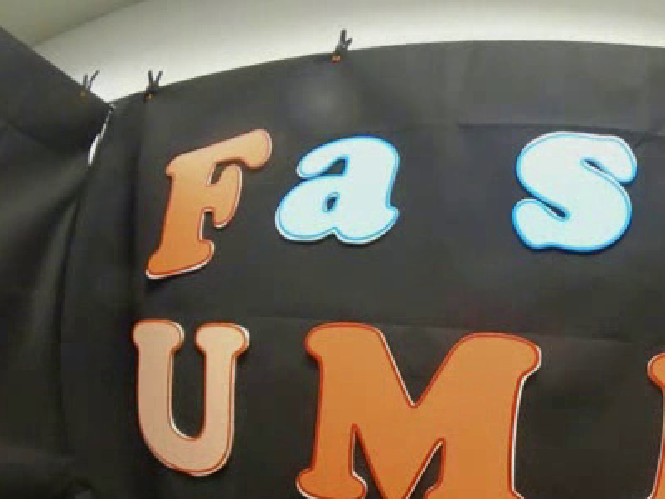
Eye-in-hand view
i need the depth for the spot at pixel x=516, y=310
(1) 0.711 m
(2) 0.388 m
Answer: (1) 0.711 m
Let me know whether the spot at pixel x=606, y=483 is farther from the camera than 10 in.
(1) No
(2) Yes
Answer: (2) Yes
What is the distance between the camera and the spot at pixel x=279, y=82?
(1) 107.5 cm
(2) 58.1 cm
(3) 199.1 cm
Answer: (1) 107.5 cm
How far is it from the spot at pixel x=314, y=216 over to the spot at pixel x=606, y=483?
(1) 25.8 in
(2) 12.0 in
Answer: (1) 25.8 in
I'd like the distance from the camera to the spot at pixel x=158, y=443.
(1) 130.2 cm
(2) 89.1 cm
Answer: (2) 89.1 cm
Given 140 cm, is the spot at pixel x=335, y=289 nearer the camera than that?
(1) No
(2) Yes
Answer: (2) Yes
